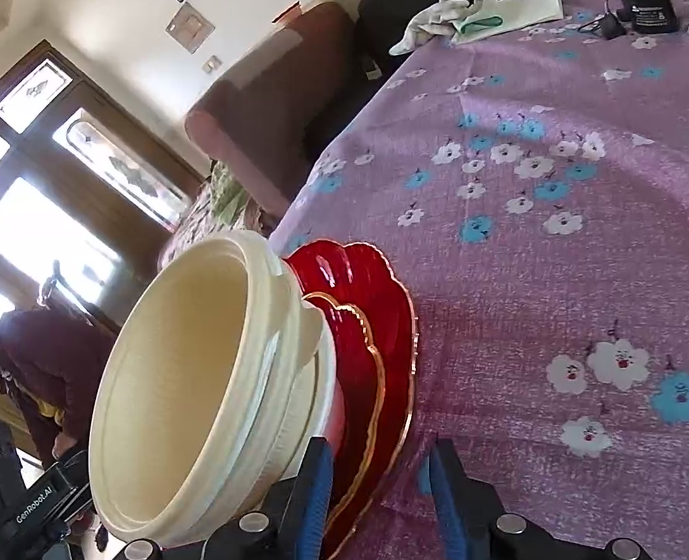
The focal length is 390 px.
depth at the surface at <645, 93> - 20.1 centimetres
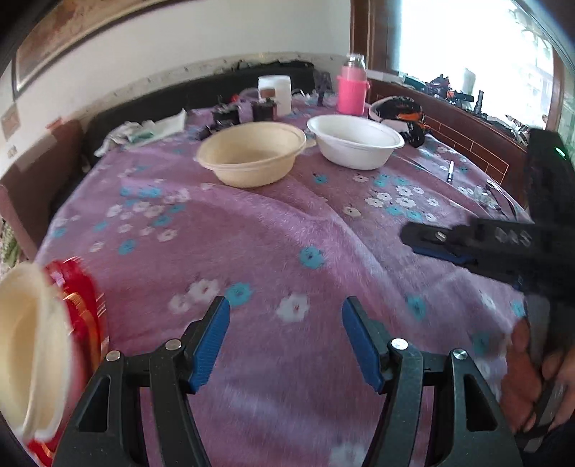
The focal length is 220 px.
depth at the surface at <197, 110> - 57.9 centimetres
